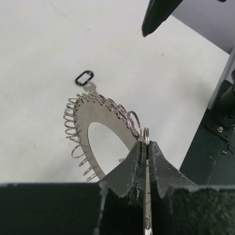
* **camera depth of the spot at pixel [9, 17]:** 490 millimetres
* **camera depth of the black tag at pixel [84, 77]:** 446 millimetres
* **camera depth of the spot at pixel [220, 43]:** 709 millimetres
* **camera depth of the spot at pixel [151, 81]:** 490 millimetres
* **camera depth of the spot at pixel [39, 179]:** 327 millimetres
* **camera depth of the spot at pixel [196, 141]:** 433 millimetres
